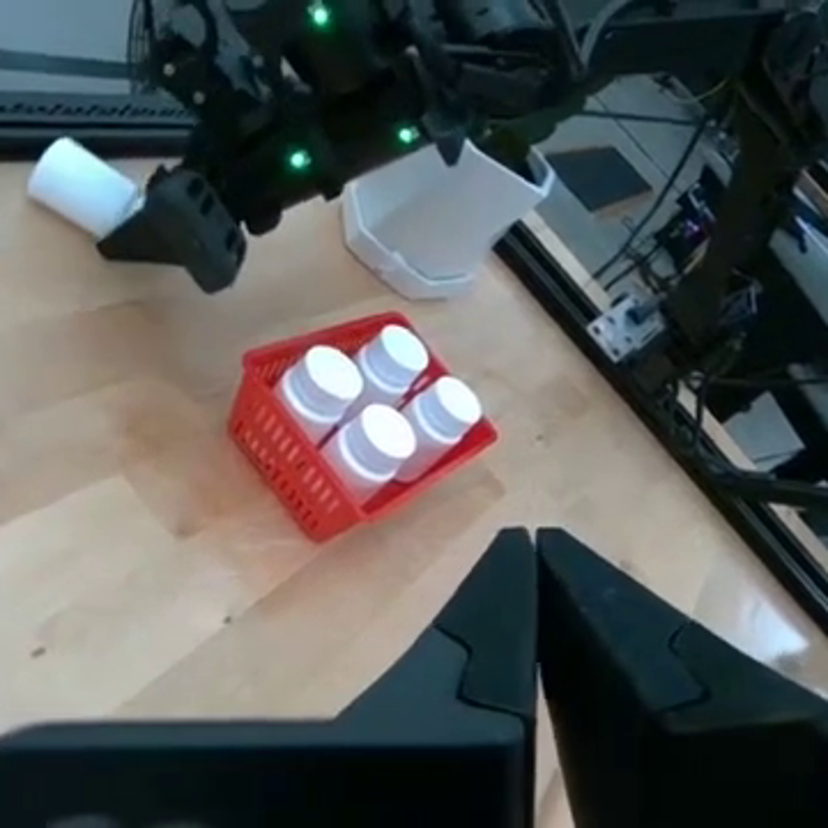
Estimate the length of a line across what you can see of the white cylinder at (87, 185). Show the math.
Real span ≈ 4.1 cm
Opposite edges: (66, 218), (103, 162)
Apparent span = √((103 − 66)² + (218 − 162)²) = 67 px
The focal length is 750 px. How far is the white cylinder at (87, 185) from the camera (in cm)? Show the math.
Depth = focal length × real span / apparent span = 750 × 4.1 / 67 = 45.9 cm
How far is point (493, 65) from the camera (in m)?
0.370
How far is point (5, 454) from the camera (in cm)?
34.0
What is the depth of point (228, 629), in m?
0.362
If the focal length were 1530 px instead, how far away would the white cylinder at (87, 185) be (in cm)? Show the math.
Depth = focal length × real span / apparent span = 1530 × 4.1 / 67 = 93.6 cm
